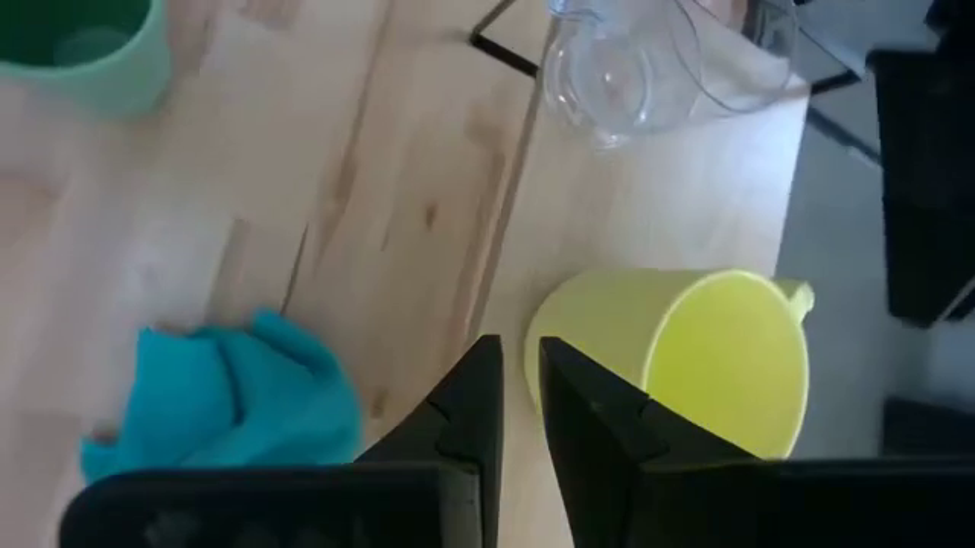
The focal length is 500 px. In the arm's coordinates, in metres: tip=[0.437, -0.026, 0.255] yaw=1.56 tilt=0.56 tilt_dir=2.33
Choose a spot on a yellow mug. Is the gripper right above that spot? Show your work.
Yellow mug: at (692, 332)
Where the gripper would land: (347, 304)
Error right in the picture ≈ 0.114 m
Error up in the picture ≈ -0.006 m
Picture right, in the arm's axes = (cos(yaw), sin(yaw)) = (cos(1.56), sin(1.56)) = (0.011, 1.000)
Picture up, in the arm's axes = (-sin(yaw), cos(yaw)) = (-1.000, 0.011)
Move = error right × picture right + error up × picture up = 0.114 × (0.011, 1.000) + (-0.006) × (-1.000, 0.011) = (0.007, 0.114) m
Goal = tip + move = (0.437, -0.026) + (0.007, 0.114) = (0.444, 0.088) m
Distance to move = √(0.007² + 0.114²) = 0.114 m
Lined up (within 0.02 m)? 0.114 ≥ 0.02, so no
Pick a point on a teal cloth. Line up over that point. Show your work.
Teal cloth: at (241, 398)
Where the gripper would land: (347, 304)
Error right in the picture ≈ -0.066 m
Error up in the picture ≈ -0.053 m
Picture right, in the arm's axes = (cos(yaw), sin(yaw)) = (cos(1.56), sin(1.56)) = (0.011, 1.000)
Picture up, in the arm's axes = (-sin(yaw), cos(yaw)) = (-1.000, 0.011)
Move = error right × picture right + error up × picture up = -0.066 × (0.011, 1.000) + (-0.053) × (-1.000, 0.011) = (0.052, -0.067) m
Goal = tip + move = (0.437, -0.026) + (0.052, -0.067) = (0.489, -0.093) m
Distance to move = √(0.052² + (-0.067)²) = 0.085 m
Lined up before the move (within 0.02 m)? 0.085 ≥ 0.02, so no
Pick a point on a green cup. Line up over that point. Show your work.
Green cup: at (83, 46)
Where the gripper would land: (347, 304)
Error right in the picture ≈ -0.152 m
Error up in the picture ≈ 0.151 m
Picture right, in the arm's axes = (cos(yaw), sin(yaw)) = (cos(1.56), sin(1.56)) = (0.011, 1.000)
Picture up, in the arm's axes = (-sin(yaw), cos(yaw)) = (-1.000, 0.011)
Move = error right × picture right + error up × picture up = -0.152 × (0.011, 1.000) + 0.151 × (-1.000, 0.011) = (-0.153, -0.150) m
Goal = tip + move = (0.437, -0.026) + (-0.153, -0.150) = (0.284, -0.176) m
Distance to move = √((-0.153)² + (-0.150)²) = 0.214 m
Lined up before the move (within 0.02 m)? 0.214 ≥ 0.02, so no
